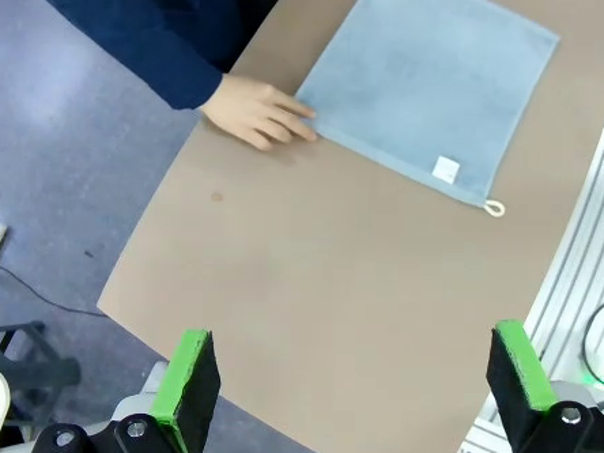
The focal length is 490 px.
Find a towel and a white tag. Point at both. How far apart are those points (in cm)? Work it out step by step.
Towel: pixel (430, 86), depth: about 76.0 cm
White tag: pixel (446, 168), depth: about 72.5 cm
Offset across the image: about 13.3 cm
Depth offset = 76.0 - 72.5 = 3.5 cm
Total distance = sqrt(offset across the image^2 + depth offset^2) = sqrt(13.3^2 + 3.5^2) = 13.8 cm
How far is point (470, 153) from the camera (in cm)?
72.7
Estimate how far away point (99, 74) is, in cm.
191.0
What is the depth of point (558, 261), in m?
0.812
